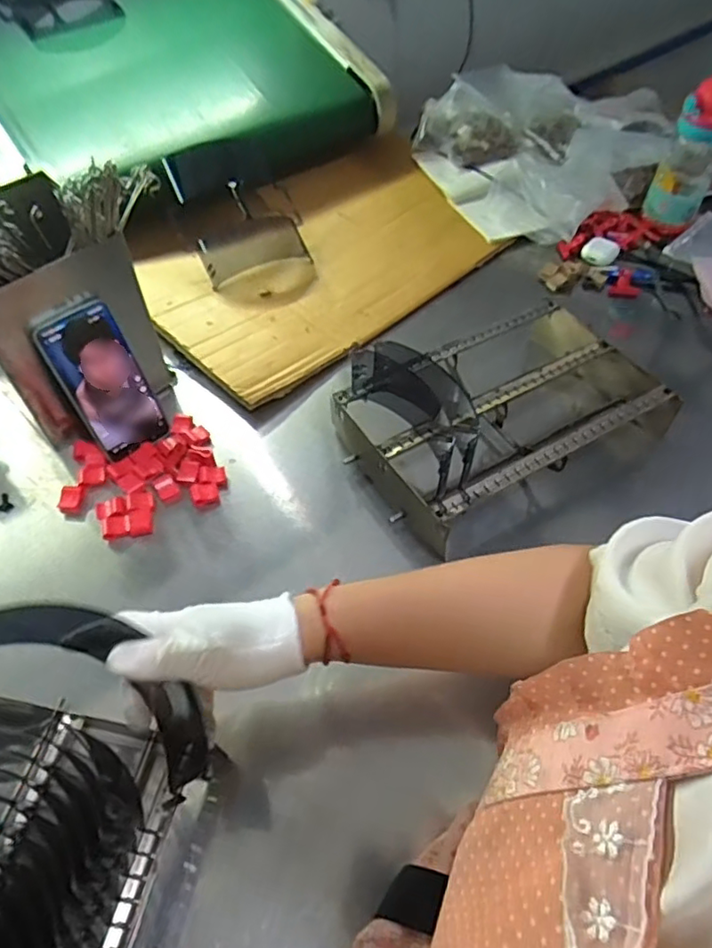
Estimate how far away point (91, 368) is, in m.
0.599
